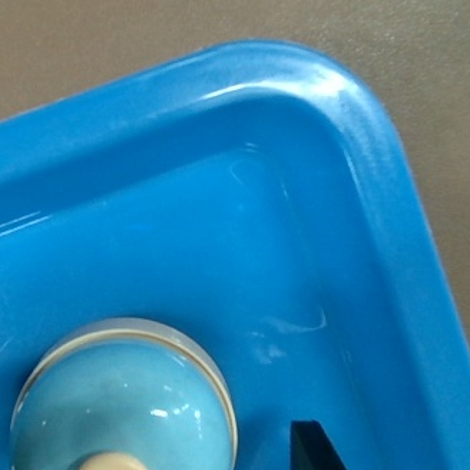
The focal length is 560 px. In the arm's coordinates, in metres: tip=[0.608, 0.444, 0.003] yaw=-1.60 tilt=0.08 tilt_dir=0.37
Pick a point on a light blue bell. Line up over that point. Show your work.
Light blue bell: at (132, 401)
Spot straight below the gripper: (127, 433)
Offset right in the picture ≈ 0.004 m
Offset up in the picture ≈ 0.019 m
Picture right, in the arm's axes = (cos(yaw), sin(yaw)) = (cos(-1.60), sin(-1.60)) = (-0.029, -1.000)
Picture up, in the arm's axes = (-sin(yaw), cos(yaw)) = (1.000, -0.029)
Move = offset right × picture right + offset up × picture up = 0.004 × (-0.029, -1.000) + 0.019 × (1.000, -0.029) = (0.019, -0.005) m
Target = tip + move = (0.608, 0.444) + (0.019, -0.005) = (0.627, 0.439) m
Length of the move = √(0.019² + (-0.005)²) = 0.01965 m
Lined up before the move (within 0.02 m)? 0.01965 < 0.02, so yes
